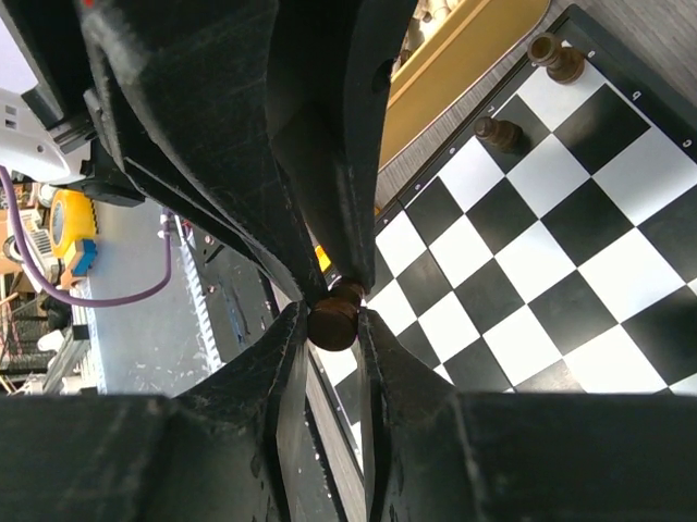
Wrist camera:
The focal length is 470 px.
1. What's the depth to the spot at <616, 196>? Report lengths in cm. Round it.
The depth is 22 cm.
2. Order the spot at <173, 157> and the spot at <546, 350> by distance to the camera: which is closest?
The spot at <173, 157> is the nearer one.
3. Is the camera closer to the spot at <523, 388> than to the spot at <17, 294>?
yes
